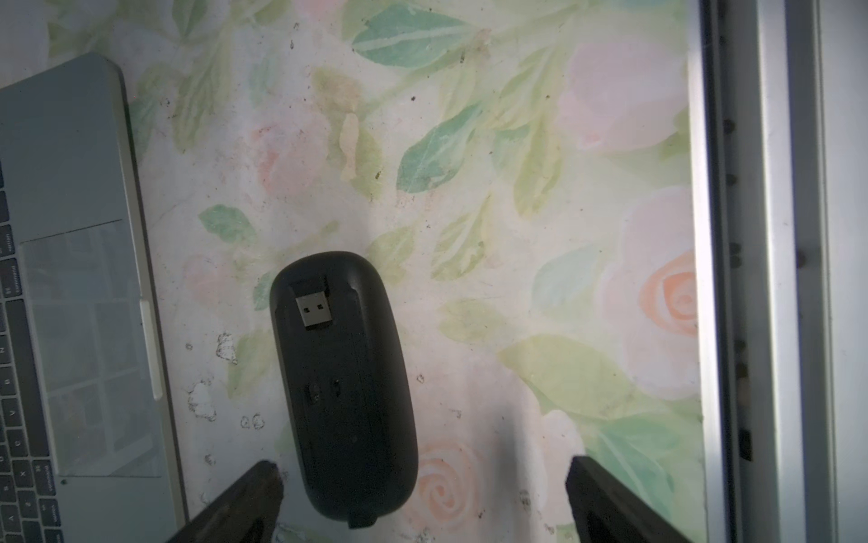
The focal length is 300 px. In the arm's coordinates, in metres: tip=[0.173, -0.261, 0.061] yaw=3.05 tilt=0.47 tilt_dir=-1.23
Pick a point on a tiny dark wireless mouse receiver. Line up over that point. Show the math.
Tiny dark wireless mouse receiver: at (315, 309)
Where the gripper would land: (447, 398)
Offset right in the picture ≈ -0.051 m
Offset up in the picture ≈ 0.042 m
Picture right, in the arm's axes = (cos(yaw), sin(yaw)) = (cos(3.05), sin(3.05)) = (-0.996, 0.091)
Picture up, in the arm's axes = (-sin(yaw), cos(yaw)) = (-0.091, -0.996)
Move = offset right × picture right + offset up × picture up = -0.051 × (-0.996, 0.091) + 0.042 × (-0.091, -0.996) = (0.047, -0.046) m
Target = tip + move = (0.173, -0.261) + (0.047, -0.046) = (0.220, -0.307) m
Length of the move = √(0.047² + (-0.046)²) = 0.066 m
Lined up already (within 0.02 m)? 0.066 ≥ 0.02, so no
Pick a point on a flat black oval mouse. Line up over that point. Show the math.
Flat black oval mouse: at (348, 399)
Where the gripper would land: (447, 398)
Offset right in the picture ≈ -0.037 m
Offset up in the picture ≈ 0.008 m
Picture right, in the arm's axes = (cos(yaw), sin(yaw)) = (cos(3.05), sin(3.05)) = (-0.996, 0.091)
Picture up, in the arm's axes = (-sin(yaw), cos(yaw)) = (-0.091, -0.996)
Move = offset right × picture right + offset up × picture up = -0.037 × (-0.996, 0.091) + 0.008 × (-0.091, -0.996) = (0.036, -0.011) m
Target = tip + move = (0.173, -0.261) + (0.036, -0.011) = (0.209, -0.272) m
Length of the move = √(0.036² + (-0.011)²) = 0.038 m
Lined up already (within 0.02 m)? 0.038 ≥ 0.02, so no
